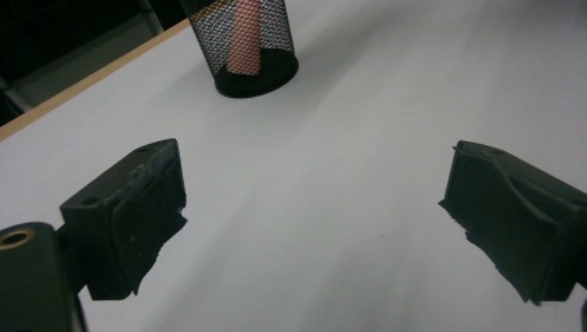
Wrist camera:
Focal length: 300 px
Input: Is the pink handle at 244,35 less than 0.13 m out from the lens? Answer yes or no.
Output: no
Input: Of the surface at 526,313 and the cup at 267,65, which one is farther from the camera?
Output: cup at 267,65
Input: The surface at 0,108 nearer to the lens than the surface at 74,166? Answer yes or no.
Output: no
Input: i need the depth for the surface at 324,31
Give it in meters.
Output: 0.335
Input: Which of the surface at 116,158 and the surface at 101,244 is the camera farther from?
Output: surface at 116,158
Input: Estimate, in the real 3D scene, the distance from the surface at 74,166 to the pink handle at 244,35. Give it in meters.
Output: 0.178
Input: How far does the surface at 360,140 lie from the point of view of this shot, in meters?
Output: 0.201
